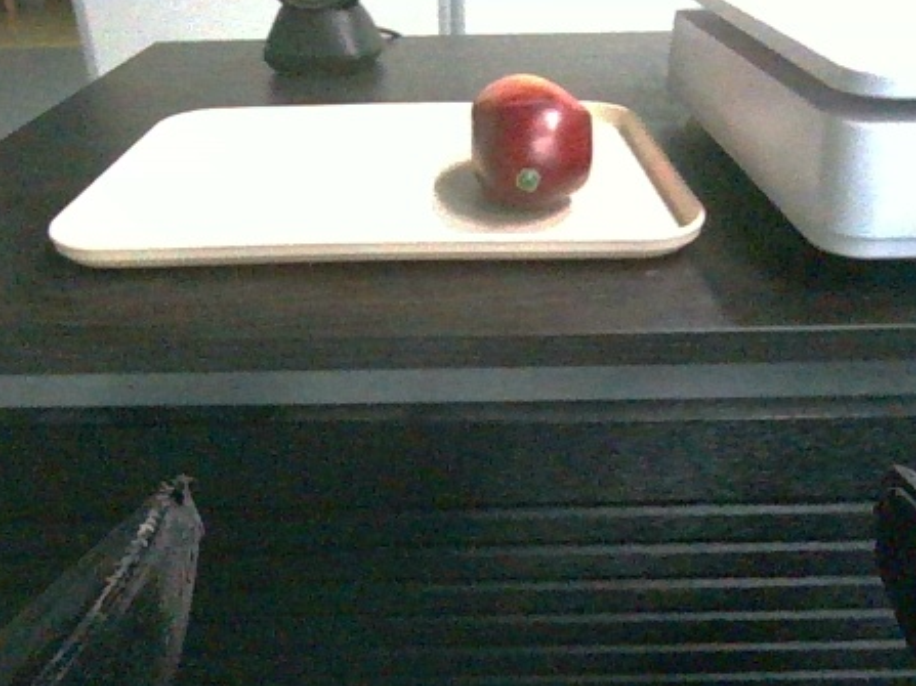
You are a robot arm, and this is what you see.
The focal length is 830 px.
Would the fruit remain out ahead of the end effector after it moves 14 cm forward? (Y/N) -> Y
Would the scale remain out ahead of the end effector after it moves 9 cm forward? (Y/N) -> Y
The gripper needs to line up with the scale; what side-to-side move does that take? (in cm) Positive means left. -> -16.1
To grab the fruit, do I steer left or right? -> right
